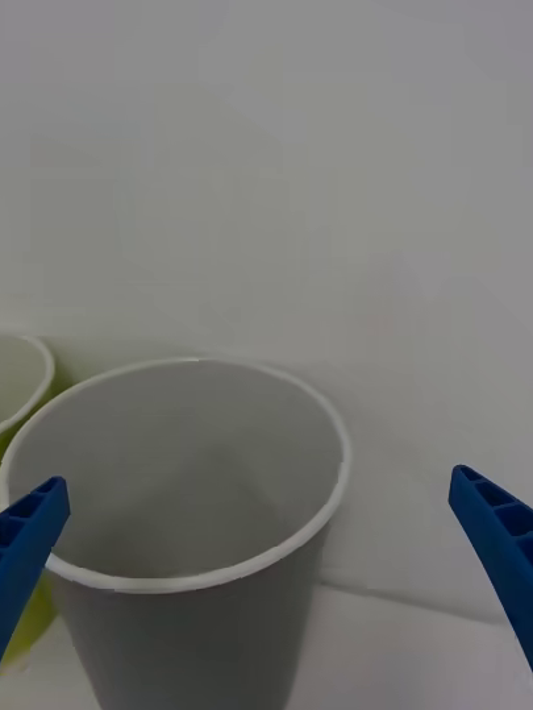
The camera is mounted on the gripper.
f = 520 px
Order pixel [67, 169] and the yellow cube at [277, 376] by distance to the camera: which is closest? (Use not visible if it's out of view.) not visible
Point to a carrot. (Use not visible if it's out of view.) not visible
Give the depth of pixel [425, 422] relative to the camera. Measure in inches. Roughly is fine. 15 inches
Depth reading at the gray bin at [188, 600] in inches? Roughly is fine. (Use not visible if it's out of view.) 9 inches
